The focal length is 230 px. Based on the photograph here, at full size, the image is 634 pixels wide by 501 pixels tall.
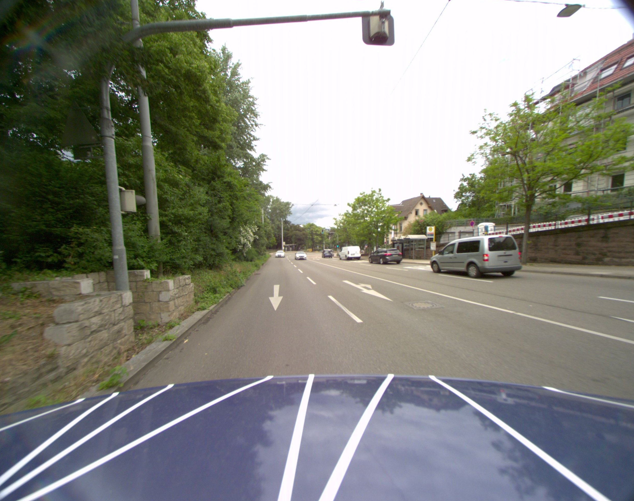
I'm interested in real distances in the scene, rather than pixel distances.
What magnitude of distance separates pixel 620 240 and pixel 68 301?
19787mm

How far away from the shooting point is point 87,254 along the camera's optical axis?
15.7 feet

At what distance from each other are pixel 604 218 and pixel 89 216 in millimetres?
26436

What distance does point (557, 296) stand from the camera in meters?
6.98

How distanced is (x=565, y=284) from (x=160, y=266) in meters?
13.1

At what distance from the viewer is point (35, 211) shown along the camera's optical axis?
428cm

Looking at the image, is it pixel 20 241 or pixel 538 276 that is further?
pixel 538 276

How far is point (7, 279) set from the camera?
12.5 feet

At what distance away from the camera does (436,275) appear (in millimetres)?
12928

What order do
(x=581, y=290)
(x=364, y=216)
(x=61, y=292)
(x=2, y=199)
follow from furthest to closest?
(x=364, y=216)
(x=581, y=290)
(x=2, y=199)
(x=61, y=292)

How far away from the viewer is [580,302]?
20.3ft

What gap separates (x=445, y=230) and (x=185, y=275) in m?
36.8

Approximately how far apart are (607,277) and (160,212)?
15848 mm

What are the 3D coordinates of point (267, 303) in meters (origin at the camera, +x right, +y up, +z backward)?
(-1.68, -1.79, -7.86)

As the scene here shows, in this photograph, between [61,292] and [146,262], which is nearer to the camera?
[61,292]

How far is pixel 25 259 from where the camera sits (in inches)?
171

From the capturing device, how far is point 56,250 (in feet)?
14.6

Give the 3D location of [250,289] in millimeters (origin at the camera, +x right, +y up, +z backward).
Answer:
(-3124, -1829, -10897)

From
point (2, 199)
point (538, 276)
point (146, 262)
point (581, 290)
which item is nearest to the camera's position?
point (2, 199)

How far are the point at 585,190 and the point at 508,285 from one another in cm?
2201

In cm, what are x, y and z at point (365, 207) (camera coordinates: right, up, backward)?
(729, 636, -3575)

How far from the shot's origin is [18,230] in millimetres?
3960

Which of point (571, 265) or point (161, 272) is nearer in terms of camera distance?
point (161, 272)
